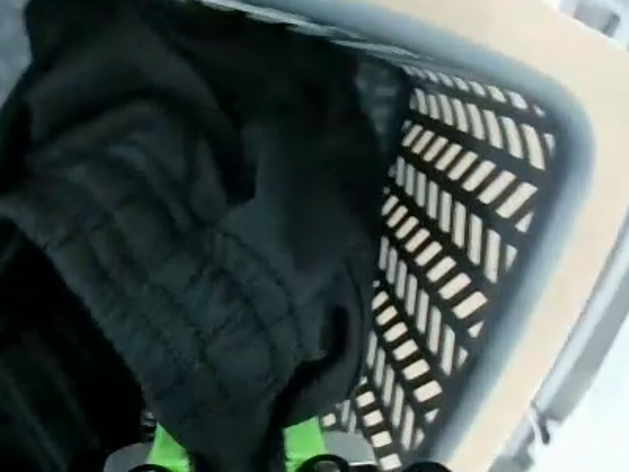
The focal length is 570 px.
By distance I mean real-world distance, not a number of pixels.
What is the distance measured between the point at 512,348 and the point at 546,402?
1.551 metres

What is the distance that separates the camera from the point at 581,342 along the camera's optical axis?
146.7 centimetres

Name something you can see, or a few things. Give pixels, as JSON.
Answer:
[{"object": "black bottoms", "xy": [174, 281]}]

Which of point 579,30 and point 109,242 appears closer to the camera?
point 109,242

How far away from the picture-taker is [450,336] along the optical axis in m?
0.185

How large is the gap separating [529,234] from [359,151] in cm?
9.4

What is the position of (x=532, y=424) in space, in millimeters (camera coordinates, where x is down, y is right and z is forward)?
(527, 630, 1500)

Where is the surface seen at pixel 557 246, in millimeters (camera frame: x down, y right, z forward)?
(3, 68, 151)

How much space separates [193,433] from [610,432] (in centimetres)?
171.7

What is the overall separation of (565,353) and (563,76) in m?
1.404

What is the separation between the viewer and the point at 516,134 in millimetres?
166

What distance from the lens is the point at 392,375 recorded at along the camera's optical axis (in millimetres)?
219

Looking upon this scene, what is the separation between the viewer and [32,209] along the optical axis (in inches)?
5.09

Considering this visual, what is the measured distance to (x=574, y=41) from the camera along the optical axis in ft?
0.839

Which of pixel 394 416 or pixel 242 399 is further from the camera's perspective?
pixel 394 416

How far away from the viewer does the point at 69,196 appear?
133mm

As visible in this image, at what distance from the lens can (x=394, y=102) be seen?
0.252 meters

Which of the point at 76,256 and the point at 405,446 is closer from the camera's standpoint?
the point at 76,256
